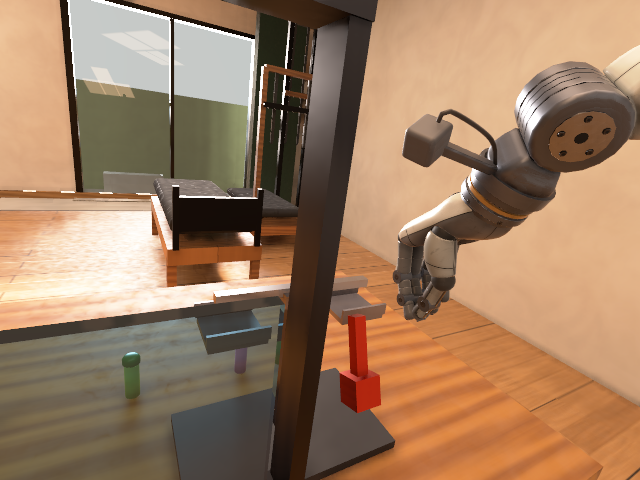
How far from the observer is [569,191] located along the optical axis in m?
2.25

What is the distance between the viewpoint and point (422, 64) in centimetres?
330.8

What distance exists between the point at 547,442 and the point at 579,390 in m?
1.97

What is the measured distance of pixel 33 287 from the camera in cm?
239.3

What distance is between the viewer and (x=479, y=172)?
27.1 cm

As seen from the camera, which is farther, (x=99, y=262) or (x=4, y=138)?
(x=4, y=138)

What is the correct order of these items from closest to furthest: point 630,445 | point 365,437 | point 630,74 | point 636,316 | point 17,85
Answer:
point 630,74
point 365,437
point 630,445
point 636,316
point 17,85

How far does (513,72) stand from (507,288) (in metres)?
1.63

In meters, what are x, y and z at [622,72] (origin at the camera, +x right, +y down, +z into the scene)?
(0.193, -0.107, 0.217)

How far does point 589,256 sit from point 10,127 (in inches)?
240.16

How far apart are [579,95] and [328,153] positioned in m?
0.17

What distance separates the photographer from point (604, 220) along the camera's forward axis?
6.848ft

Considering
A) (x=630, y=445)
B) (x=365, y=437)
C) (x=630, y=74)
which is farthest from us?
(x=630, y=445)

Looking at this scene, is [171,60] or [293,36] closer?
[293,36]

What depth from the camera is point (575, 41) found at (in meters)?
2.19

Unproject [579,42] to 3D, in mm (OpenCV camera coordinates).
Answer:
(1653, -1258, 2167)

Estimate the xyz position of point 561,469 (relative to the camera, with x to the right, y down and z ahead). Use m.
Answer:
(0.374, 0.355, 0.527)

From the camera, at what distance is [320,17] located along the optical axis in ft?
0.85

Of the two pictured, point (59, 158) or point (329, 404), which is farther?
point (59, 158)

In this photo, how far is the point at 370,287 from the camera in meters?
3.11

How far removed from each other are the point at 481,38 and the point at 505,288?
201.9 cm

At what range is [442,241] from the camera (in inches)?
12.35

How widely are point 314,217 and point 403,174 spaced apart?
347.0 cm
